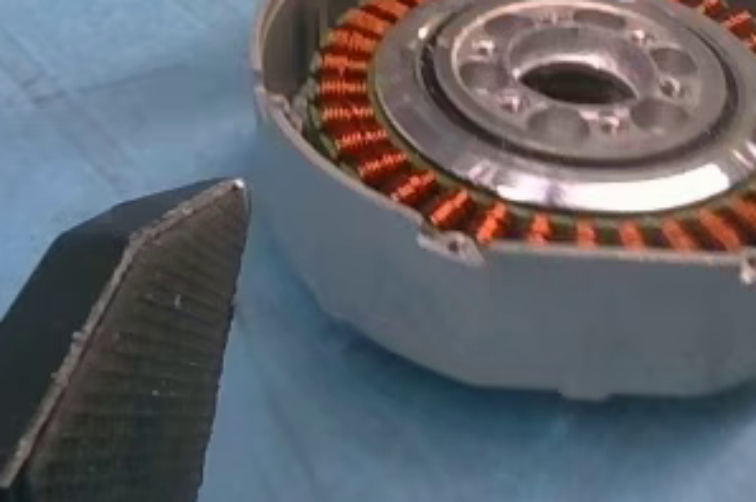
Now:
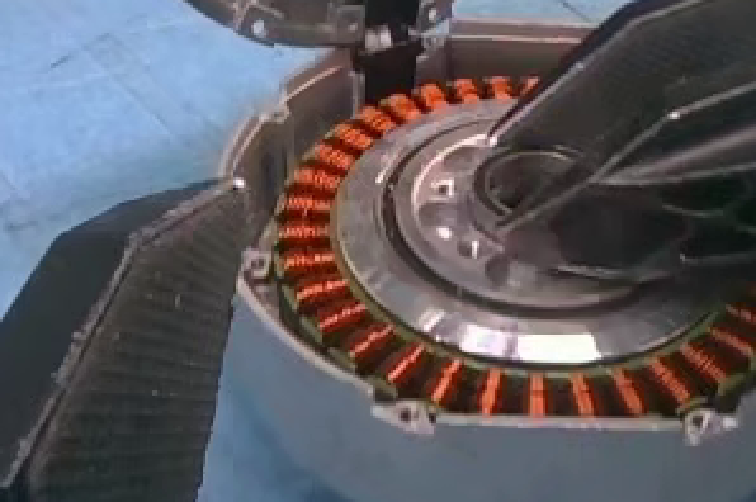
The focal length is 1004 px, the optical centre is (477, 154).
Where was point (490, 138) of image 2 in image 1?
[531, 5]
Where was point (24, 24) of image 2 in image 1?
out of view
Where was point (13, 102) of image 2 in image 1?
out of view
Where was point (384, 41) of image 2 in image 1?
out of view
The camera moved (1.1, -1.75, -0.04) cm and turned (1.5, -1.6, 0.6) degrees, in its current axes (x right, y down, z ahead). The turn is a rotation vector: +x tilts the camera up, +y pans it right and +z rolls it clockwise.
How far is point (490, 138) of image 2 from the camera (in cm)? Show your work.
In image 1: (531, 5)
Lens distortion: small
Without the rotation = (531, 5) rotated by (-1.5, 1.6, -0.6) degrees = (558, 31)
Disparity in y = 31 - 138 = -107 px
Pixels from centre = 31 - 154 = -123 px
Depth = (focal length · move down - pixels from centre · move ahead) / disparity = (1004 · (-1.75) - (-123) · (-0.04)) / (-107) = (-1757 - 4.92) / (-107) = -1761.92 / (-107) = 16.5 cm
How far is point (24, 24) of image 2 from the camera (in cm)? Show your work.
In image 1: out of view, so can't triangulate
Estimated depth ≈ 23.3 cm
